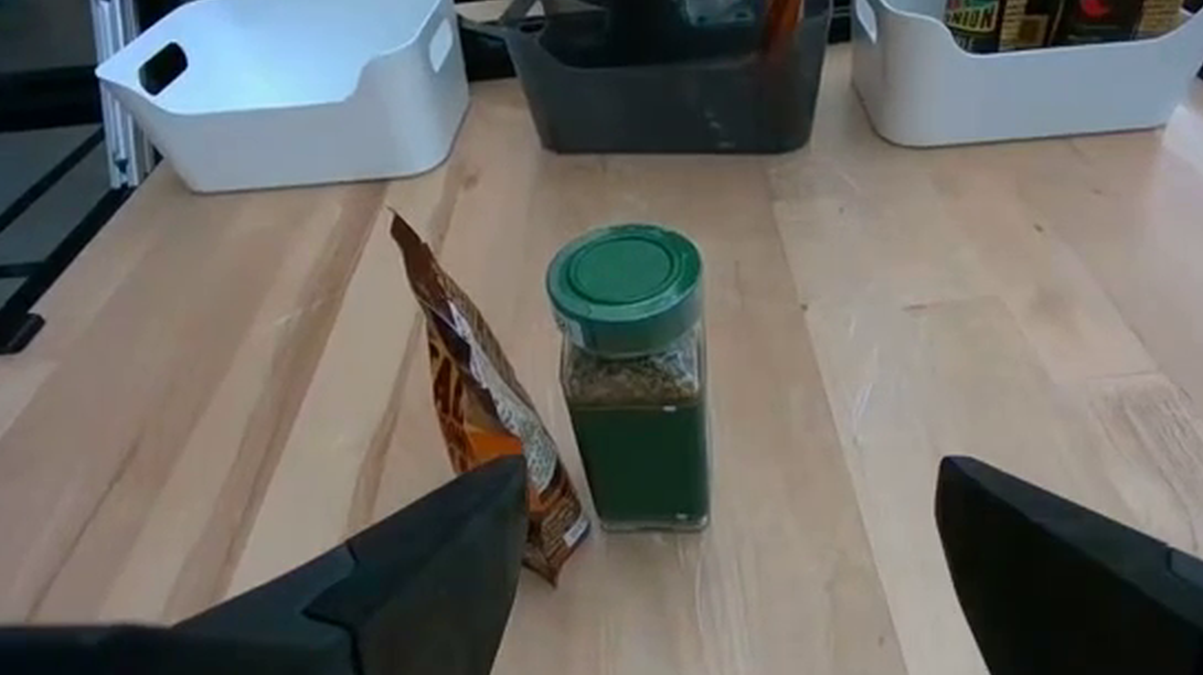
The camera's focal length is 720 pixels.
How distant is the orange-brown packet at (482, 411) from the green-lidded spice jar at (632, 380)? (in cm)
4.3
Find the distance between the green-lidded spice jar and the camera. (in cm)
20.7
Width across the green-lidded spice jar, please. (in cm)
4.2
Report the depth value at the orange-brown packet. (in cm)
18.9
